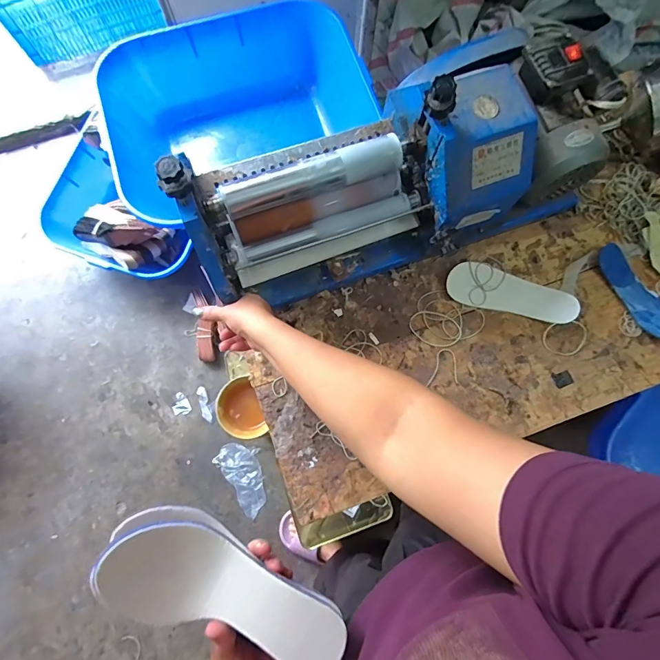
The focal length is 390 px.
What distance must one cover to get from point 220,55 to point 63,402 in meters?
1.17

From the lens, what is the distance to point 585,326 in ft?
2.30

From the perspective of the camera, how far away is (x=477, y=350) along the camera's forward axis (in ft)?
2.26

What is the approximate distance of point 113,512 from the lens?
4.090ft

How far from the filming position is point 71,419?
4.272 ft

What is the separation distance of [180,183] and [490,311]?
0.54m

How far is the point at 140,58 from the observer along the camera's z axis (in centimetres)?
96.2

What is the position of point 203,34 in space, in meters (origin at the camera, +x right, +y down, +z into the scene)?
(-0.309, -0.724, 0.959)

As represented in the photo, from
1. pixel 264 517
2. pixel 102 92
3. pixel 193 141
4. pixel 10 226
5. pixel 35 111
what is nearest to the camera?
pixel 102 92

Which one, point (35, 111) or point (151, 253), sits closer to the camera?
point (151, 253)

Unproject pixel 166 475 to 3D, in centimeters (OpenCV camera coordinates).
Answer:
(-52.8, 46.8, 126.6)

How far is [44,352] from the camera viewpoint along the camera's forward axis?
1352 millimetres

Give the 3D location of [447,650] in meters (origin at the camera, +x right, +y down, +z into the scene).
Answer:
(0.062, 0.169, 0.207)

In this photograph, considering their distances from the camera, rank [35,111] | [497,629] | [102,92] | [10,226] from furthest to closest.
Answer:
1. [35,111]
2. [10,226]
3. [102,92]
4. [497,629]

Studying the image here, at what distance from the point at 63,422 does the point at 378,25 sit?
5.364ft

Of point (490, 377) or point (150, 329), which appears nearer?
point (490, 377)

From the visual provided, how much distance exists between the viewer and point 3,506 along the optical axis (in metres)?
1.25

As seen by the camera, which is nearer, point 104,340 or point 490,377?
point 490,377

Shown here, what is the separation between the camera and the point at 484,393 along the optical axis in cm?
67.3

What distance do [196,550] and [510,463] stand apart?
26.9cm

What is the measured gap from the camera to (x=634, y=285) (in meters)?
0.72

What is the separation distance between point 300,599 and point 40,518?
1330 millimetres

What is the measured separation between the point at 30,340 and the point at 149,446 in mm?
568
